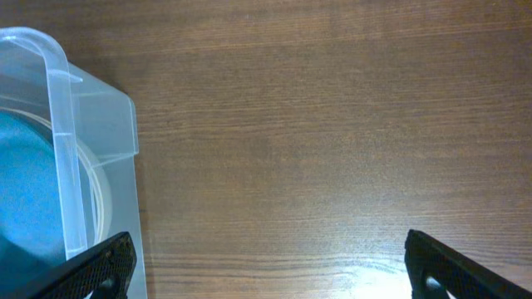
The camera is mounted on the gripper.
With respect to the gripper tips, the lateral displacement of the container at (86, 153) is 0.138 m to the left.
